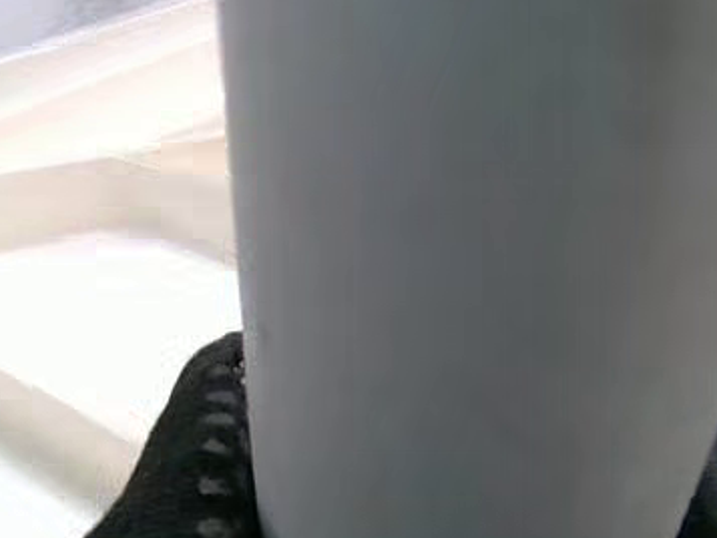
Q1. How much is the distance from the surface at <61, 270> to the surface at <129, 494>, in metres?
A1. Roughly 0.212 metres

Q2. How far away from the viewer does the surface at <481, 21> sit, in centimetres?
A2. Roughly 4.7 centimetres

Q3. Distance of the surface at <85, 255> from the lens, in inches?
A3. Roughly 10.6 inches

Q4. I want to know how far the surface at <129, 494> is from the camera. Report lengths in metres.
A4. Roughly 0.063 metres

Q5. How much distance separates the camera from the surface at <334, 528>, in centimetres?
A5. Roughly 5.5 centimetres

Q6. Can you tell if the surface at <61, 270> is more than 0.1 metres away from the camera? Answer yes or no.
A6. Yes

